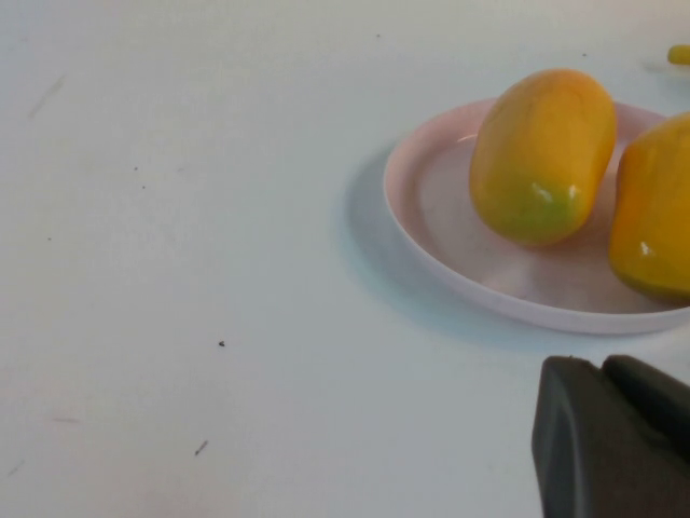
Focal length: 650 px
the mango at (544, 142) grip opening: 2.5 inches
the mango at (544, 142) range from camera: 11.3 inches
range the mango at (544, 142) to the pink plate at (562, 286): 2.7 inches
the pink plate z-depth: 12.0 inches
